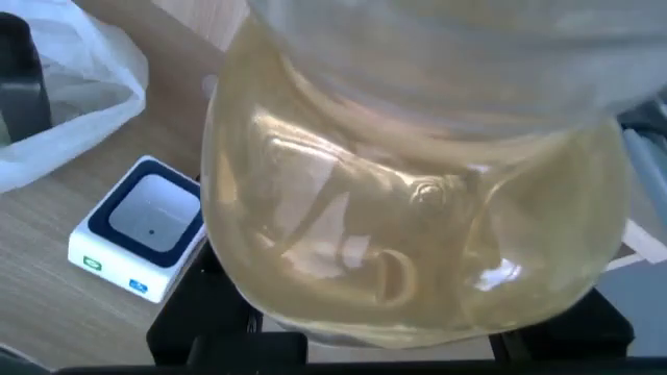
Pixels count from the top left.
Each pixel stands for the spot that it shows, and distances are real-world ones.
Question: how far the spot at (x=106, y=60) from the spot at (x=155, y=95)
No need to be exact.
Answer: 84 mm.

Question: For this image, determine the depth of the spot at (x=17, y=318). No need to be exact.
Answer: 289 mm.

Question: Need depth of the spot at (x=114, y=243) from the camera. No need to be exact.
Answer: 300 mm.

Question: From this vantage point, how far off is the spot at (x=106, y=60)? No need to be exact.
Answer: 404 mm.

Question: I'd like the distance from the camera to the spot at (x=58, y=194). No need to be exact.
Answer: 355 mm.

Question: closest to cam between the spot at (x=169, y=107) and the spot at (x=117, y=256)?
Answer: The spot at (x=117, y=256).

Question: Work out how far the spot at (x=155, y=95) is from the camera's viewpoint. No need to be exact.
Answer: 483 mm.

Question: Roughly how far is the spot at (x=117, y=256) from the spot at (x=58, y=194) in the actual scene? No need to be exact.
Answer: 125 mm.

